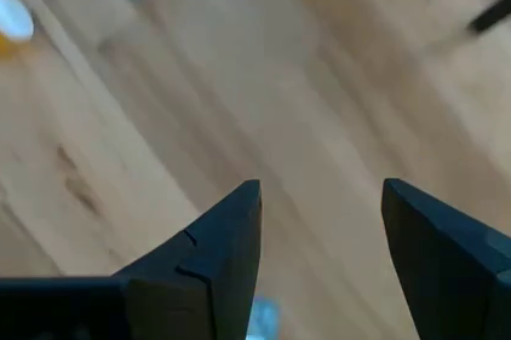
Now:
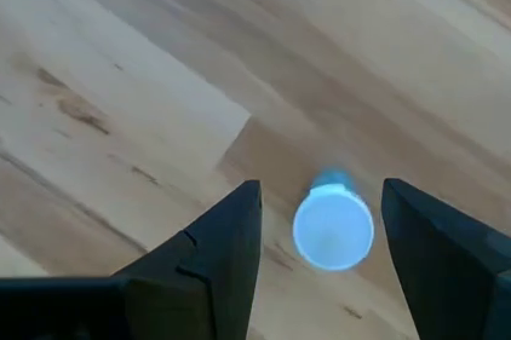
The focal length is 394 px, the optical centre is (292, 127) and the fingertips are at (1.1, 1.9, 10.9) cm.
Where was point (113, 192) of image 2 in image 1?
[85, 263]
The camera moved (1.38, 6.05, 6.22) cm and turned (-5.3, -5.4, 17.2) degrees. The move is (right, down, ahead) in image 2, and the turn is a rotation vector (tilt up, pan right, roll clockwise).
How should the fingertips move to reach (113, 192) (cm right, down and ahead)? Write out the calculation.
Same point in image 1: (85, 263)
Lens distortion: small
With the camera's turn undone = (85, 263) rotated by (5.3, 5.4, -17.2) degrees = (175, 265)
Shift in y = 265 − 192 = 73 px
Pixels from centre = 265 − 127 = 138 px
Depth = (focal length × move down − pixels from centre × move ahead) / shift = (394 × 6.05 − 138 × 6.22) / 73 = (2383.7 − 858.36) / 73 = 1525.34 / 73 = 20.9 cm
Right of the camera = (x − centre x) × depth / focal length = (113 − 292) × 20.9 / 394 = -9.5 cm
Down from the camera = (y − centre y) × depth / focal length = (192 − 127) × 20.9 / 394 = 3.4 cm
Offset = (right, down, depth) − fingertips = (-9.5, 3.4, 20.9) − (1.1, 1.9, 10.9) = (-10.6, 1.5, 10.0) cm
Between the fingers? no
